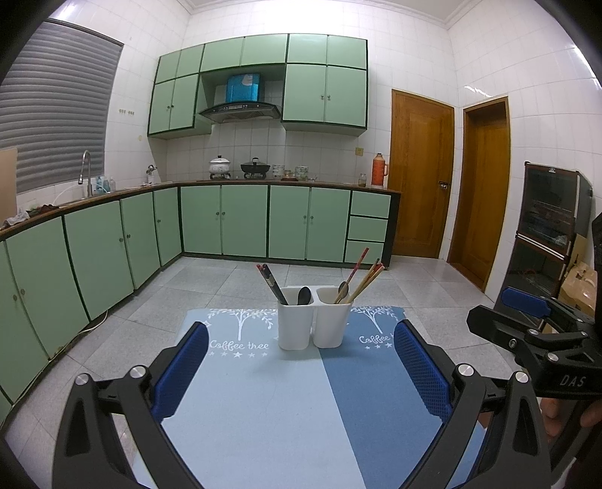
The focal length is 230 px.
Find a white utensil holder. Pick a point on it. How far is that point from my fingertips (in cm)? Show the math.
Where the fingertips would meet: at (300, 315), depth ≈ 13.1 cm
White utensil holder: at (331, 316), depth ≈ 44.5 cm
Ahead = object depth - fingertip depth = 44.5 - 13.1 = 31.4 cm
Right of the fingertips ≈ 6.0 cm
Down from the fingertips ≈ 8.6 cm
Straight-line distance = √(ahead² + right² + down²) = √(31.4² + 6.0² + 8.6²) = 33.1 cm
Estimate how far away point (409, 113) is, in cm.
210.4
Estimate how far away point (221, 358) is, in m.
0.424
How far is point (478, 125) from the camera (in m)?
1.844
